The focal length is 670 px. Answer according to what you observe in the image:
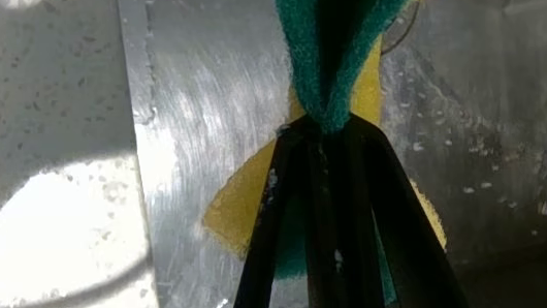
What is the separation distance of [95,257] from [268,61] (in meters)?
0.290

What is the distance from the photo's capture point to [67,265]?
269mm

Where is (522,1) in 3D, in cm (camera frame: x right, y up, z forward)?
(23.3, 14.2, 63.1)

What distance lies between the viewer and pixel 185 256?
511mm

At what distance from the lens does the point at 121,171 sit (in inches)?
10.79

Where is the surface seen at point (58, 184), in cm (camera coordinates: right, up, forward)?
(-8.5, -1.2, 26.5)

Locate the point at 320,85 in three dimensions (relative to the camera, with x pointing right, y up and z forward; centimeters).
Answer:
(0.7, 1.1, 10.8)

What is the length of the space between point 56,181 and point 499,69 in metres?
0.478

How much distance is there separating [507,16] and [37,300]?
51.2 cm

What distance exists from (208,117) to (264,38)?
7.7 cm

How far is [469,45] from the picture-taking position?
613 millimetres

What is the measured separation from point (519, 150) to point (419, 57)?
14.6cm

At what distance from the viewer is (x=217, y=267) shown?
52.4cm

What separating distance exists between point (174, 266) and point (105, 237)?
240 millimetres

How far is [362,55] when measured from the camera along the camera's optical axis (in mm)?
108

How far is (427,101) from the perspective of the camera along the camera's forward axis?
601mm

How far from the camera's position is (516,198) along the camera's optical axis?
0.650 m

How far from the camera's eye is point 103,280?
0.275 metres

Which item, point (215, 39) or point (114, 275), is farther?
point (215, 39)
